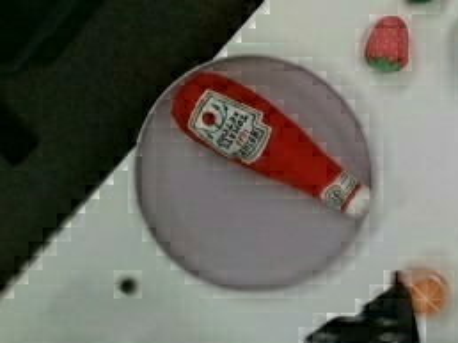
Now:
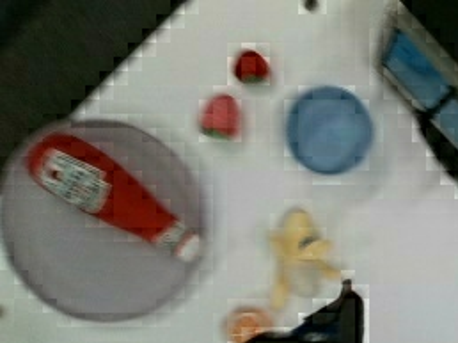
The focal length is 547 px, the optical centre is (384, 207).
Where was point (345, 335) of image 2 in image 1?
on the gripper
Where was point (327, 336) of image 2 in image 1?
on the gripper
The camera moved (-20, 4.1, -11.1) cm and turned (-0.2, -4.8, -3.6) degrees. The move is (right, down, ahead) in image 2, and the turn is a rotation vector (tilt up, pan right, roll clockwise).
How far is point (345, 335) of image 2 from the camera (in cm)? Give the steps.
Match in image 1: it moves with the camera, so can't triangulate
Depth ≈ 12.3 cm
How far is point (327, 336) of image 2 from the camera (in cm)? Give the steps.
Match in image 1: it moves with the camera, so can't triangulate
Depth ≈ 12.1 cm
